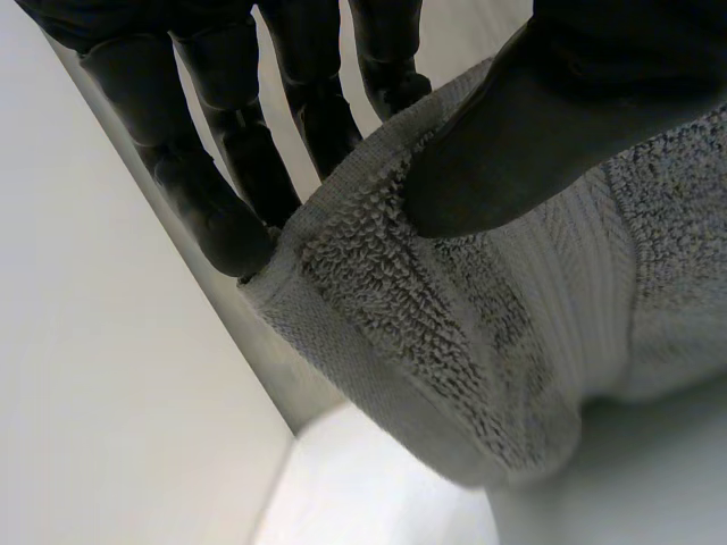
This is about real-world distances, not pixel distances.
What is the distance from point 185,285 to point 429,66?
0.474 meters

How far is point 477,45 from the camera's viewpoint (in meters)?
0.626

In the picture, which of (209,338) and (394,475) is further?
(209,338)

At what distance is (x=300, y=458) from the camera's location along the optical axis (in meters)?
0.605

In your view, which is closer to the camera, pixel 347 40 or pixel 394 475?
pixel 394 475

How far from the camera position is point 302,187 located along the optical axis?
0.665 meters

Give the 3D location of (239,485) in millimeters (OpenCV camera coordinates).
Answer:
(-148, 247, 522)

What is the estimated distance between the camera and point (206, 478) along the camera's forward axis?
0.485 metres

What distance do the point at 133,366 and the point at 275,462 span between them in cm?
24.1

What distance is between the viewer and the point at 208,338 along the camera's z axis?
0.632m

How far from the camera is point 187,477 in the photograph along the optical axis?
1.523ft

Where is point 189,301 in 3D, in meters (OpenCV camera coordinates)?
(-0.252, 0.036, 0.640)

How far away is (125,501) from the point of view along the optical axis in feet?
1.286

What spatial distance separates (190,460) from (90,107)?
1.766ft

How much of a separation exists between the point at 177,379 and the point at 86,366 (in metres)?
0.117

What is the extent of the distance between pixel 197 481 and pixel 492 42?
0.673 meters

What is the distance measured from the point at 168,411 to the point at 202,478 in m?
0.082

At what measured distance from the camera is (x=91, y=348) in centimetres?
44.7

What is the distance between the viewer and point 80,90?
66.5 centimetres

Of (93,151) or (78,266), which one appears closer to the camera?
(78,266)

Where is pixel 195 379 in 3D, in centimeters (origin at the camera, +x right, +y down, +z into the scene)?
(-21.3, 13.1, 56.1)
